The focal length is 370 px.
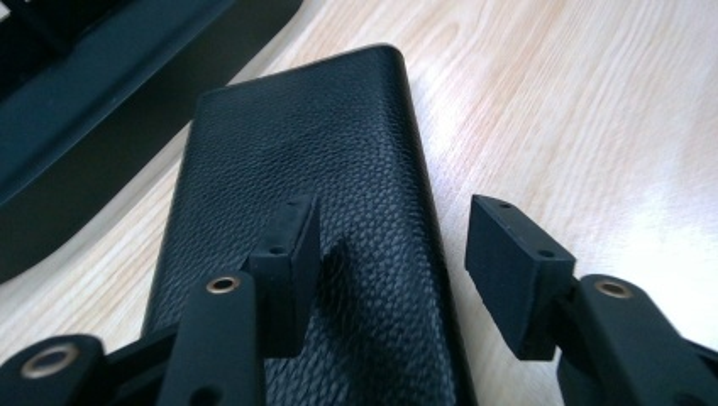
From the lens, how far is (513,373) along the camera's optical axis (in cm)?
10.1

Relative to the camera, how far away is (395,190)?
0.331ft

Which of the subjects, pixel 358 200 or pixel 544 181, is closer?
pixel 358 200

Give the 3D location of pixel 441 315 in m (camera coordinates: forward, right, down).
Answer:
(0.082, 0.018, 0.025)

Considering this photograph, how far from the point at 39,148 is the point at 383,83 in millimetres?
202

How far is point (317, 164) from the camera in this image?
0.13m

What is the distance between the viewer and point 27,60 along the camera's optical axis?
0.24 metres

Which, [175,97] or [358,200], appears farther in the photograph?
[175,97]

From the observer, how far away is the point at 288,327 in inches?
2.80

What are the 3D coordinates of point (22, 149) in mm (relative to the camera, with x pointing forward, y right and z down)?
(208, -192, -31)

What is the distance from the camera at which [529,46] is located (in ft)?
0.54

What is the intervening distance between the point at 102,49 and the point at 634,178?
0.31 m

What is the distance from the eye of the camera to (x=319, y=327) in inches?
3.41

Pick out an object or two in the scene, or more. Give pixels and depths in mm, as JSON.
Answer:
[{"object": "case", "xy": [339, 170], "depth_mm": 117}]

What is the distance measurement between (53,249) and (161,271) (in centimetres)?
9.7

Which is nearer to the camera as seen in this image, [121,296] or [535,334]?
[535,334]

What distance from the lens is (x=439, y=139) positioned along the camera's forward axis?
14.8 centimetres

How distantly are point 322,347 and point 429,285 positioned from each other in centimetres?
2.8
